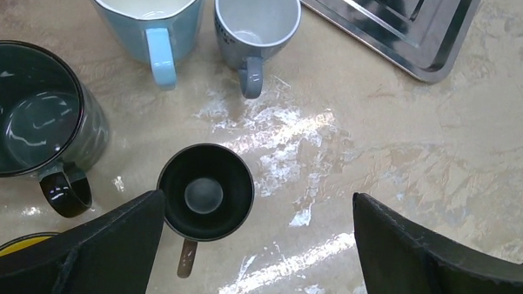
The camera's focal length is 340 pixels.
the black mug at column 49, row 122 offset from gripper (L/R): left: 18.6 centimetres
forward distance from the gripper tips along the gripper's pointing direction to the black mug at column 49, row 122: 12.7 centimetres
